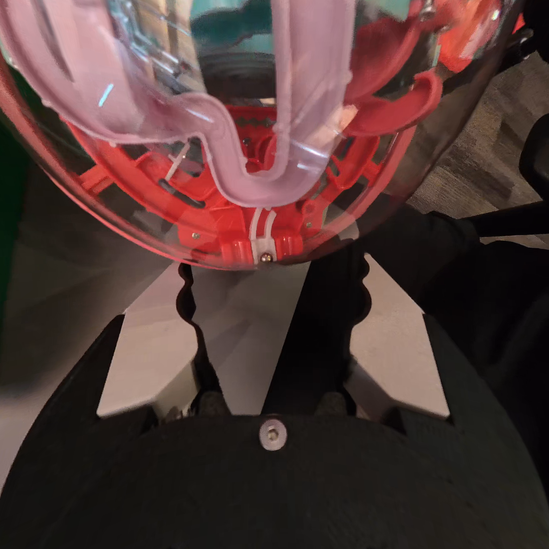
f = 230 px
How far does the camera sit from pixel x=207, y=150?
A: 6 centimeters B: 11 centimeters C: 20 centimeters D: 4 centimeters
Answer: A
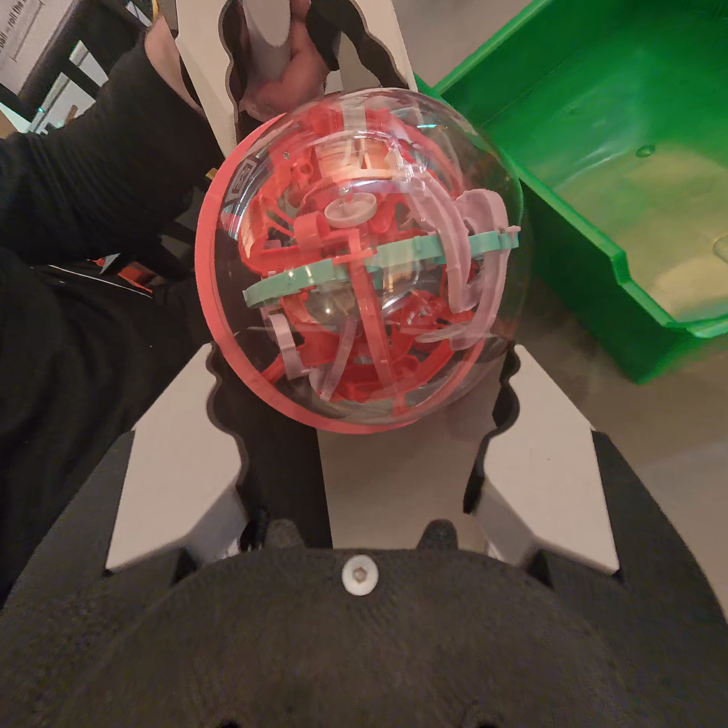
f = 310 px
How far does the camera sit from pixel x=409, y=42?
A: 69 centimeters B: 40 centimeters
Answer: B
